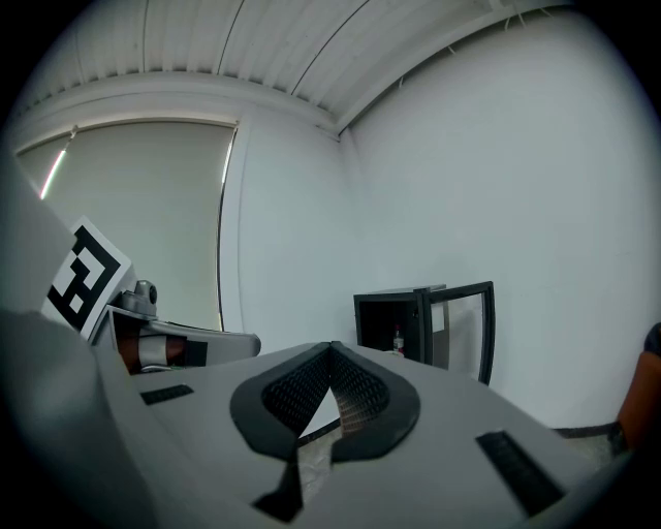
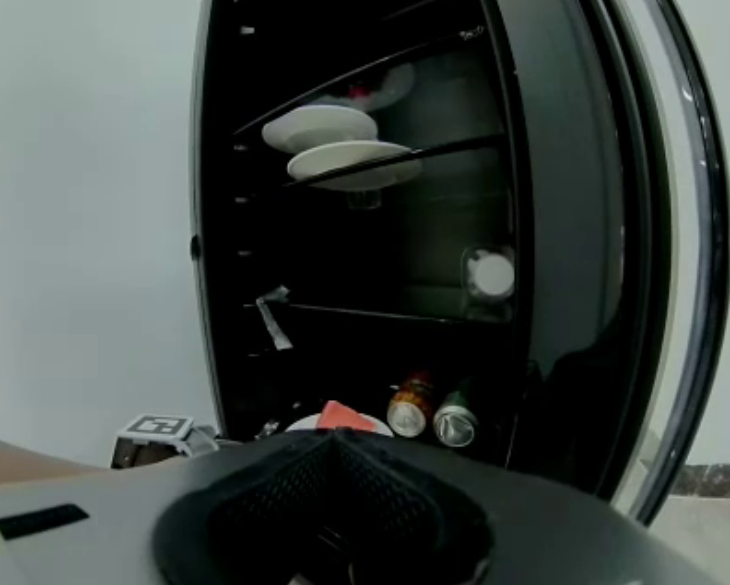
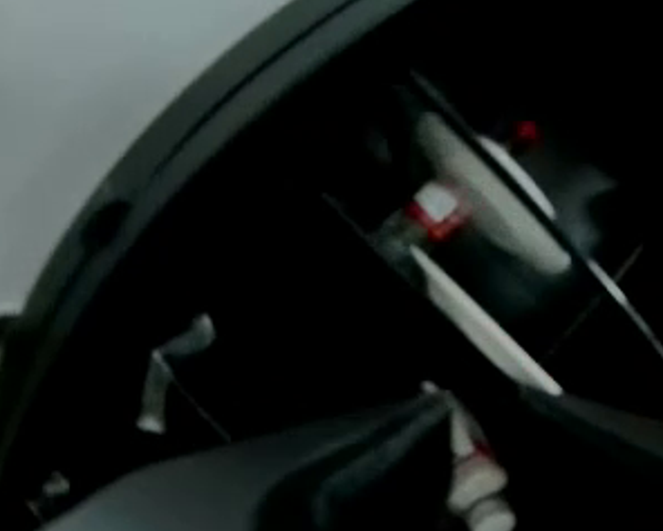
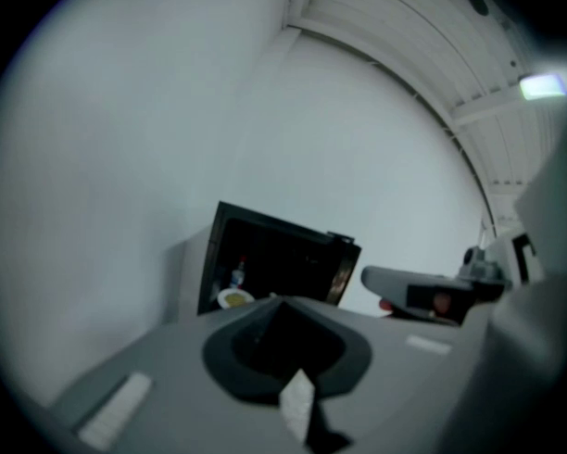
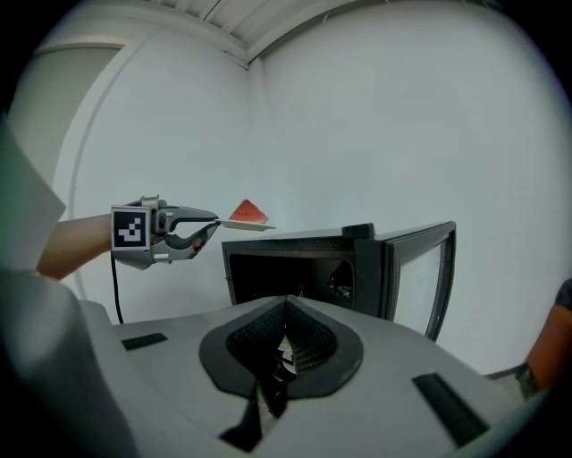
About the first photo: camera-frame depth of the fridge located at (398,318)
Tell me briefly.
About 896 mm.
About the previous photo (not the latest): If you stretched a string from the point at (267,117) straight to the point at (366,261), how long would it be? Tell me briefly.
Estimated: 1127 mm.
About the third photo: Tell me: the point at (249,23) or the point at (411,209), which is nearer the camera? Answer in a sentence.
The point at (411,209) is nearer the lens.
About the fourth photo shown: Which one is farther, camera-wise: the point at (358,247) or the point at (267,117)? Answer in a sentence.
That's the point at (267,117).
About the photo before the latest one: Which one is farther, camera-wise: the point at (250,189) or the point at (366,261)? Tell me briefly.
the point at (366,261)
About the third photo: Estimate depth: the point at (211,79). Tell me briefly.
125 mm or so.
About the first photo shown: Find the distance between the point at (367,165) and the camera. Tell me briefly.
Around 1231 mm.
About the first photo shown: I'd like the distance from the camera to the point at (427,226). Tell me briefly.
Approximately 876 mm.
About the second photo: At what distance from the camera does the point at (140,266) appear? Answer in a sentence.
I'd estimate 475 mm.
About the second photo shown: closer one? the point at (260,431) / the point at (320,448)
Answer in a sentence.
The point at (320,448) is nearer.
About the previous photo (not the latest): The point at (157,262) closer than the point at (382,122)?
Yep.
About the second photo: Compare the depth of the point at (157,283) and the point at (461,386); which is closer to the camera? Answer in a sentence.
The point at (461,386) sits closer.
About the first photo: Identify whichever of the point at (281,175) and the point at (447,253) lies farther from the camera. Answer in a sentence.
The point at (281,175) is further.
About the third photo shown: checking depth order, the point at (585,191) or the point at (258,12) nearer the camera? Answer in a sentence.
That would be the point at (585,191).
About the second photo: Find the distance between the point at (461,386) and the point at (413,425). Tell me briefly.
About 87 mm, straight-line.
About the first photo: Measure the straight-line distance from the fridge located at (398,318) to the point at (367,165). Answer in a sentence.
My estimate is 1261 mm.
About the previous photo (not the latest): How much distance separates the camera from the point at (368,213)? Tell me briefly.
Roughly 847 mm.
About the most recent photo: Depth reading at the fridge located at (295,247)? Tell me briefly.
Roughly 227 mm.
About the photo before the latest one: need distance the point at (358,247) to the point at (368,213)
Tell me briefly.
Looks like 630 mm.
